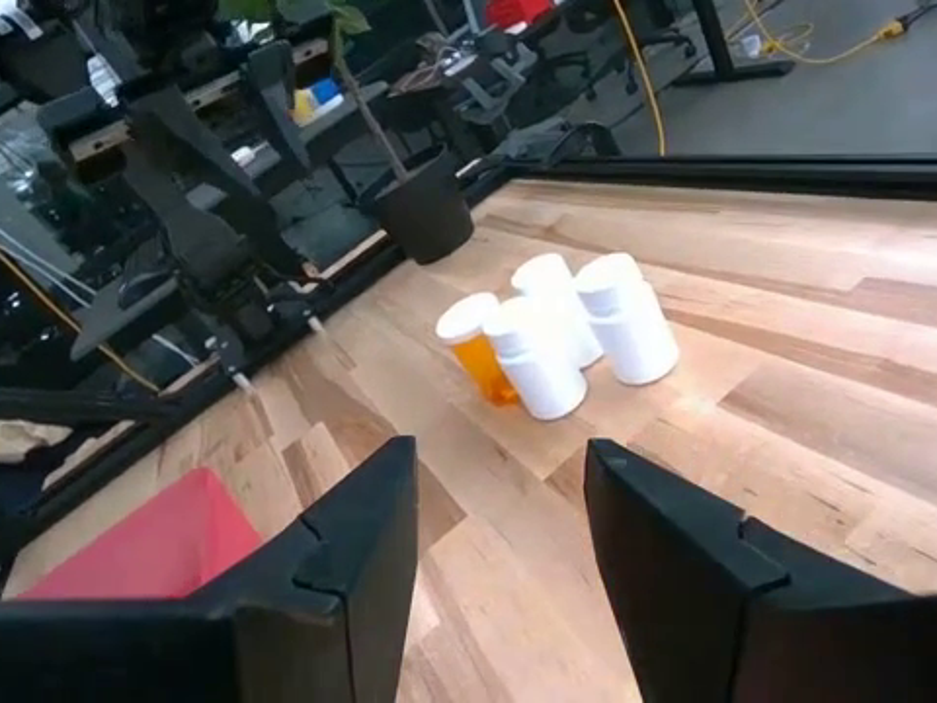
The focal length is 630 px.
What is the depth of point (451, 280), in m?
0.66
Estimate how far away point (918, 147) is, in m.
1.90
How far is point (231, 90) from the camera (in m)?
0.39
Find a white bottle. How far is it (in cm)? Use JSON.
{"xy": [537, 364], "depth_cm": 37.2}
